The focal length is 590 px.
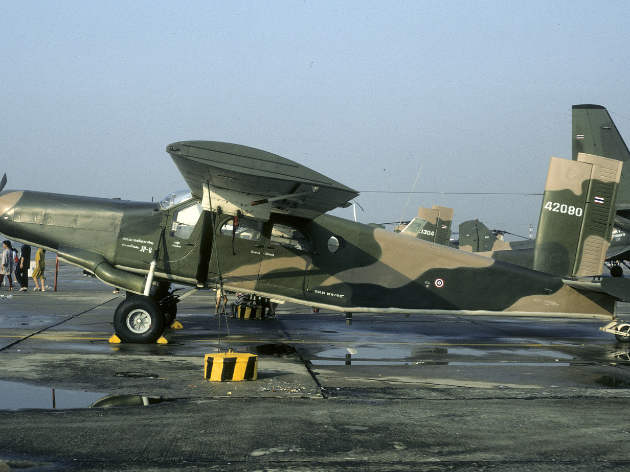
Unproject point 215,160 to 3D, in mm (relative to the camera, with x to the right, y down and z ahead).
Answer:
(-1301, -982, 7691)

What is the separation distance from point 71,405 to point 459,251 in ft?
24.7

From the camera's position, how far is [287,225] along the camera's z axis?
10262 mm

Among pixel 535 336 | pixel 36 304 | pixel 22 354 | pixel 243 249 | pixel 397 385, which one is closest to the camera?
pixel 397 385

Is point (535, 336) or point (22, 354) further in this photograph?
point (535, 336)

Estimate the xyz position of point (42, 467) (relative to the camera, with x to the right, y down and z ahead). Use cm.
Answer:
(-174, 148, 380)

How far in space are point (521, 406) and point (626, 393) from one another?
166 cm

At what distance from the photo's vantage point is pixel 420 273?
10.6 metres

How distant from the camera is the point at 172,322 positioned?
11548mm

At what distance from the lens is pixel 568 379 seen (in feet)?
24.6

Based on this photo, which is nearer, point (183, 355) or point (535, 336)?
point (183, 355)

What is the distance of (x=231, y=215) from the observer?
10027 millimetres

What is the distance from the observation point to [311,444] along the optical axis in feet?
14.5

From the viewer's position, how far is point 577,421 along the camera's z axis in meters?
5.27

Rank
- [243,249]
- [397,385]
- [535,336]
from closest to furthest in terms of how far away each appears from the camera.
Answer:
[397,385]
[243,249]
[535,336]

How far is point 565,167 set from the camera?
11.0 metres

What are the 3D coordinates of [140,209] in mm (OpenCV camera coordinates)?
(-3065, -473, 10415)

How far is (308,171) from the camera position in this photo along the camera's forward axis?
24.9ft

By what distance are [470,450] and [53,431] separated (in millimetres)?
3171

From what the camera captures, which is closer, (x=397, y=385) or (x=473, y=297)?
(x=397, y=385)

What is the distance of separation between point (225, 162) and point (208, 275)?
312 centimetres

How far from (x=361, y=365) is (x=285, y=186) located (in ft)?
8.86

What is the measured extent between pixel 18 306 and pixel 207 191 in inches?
356
